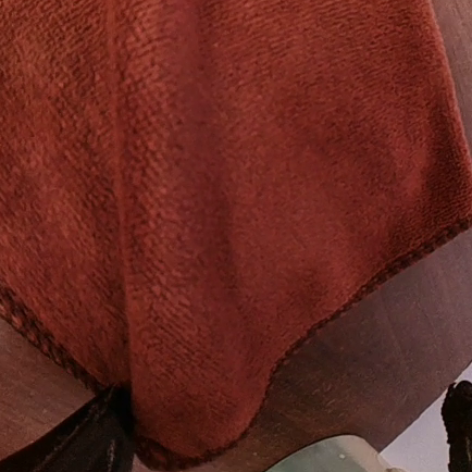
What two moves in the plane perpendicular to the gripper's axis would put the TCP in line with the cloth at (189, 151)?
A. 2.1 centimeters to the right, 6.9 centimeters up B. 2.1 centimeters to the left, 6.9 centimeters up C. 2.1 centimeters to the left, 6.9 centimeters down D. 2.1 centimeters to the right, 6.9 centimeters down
B. 2.1 centimeters to the left, 6.9 centimeters up
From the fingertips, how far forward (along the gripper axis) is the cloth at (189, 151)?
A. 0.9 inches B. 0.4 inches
B. 0.4 inches
